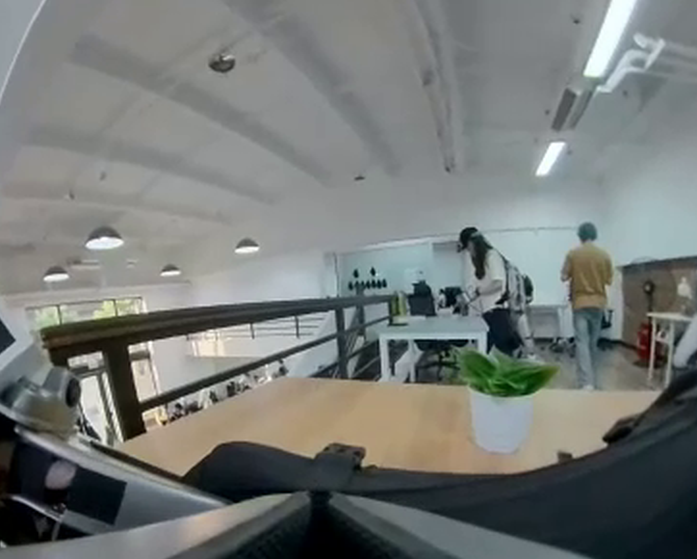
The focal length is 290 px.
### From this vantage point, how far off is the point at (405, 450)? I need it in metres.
0.401 metres

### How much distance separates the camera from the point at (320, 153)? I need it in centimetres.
514.8 centimetres

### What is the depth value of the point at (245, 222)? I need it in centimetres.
675.7 centimetres

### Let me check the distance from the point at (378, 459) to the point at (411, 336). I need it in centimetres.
170.5 centimetres

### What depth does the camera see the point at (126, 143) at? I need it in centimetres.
346.0 centimetres

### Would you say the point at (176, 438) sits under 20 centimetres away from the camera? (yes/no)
No

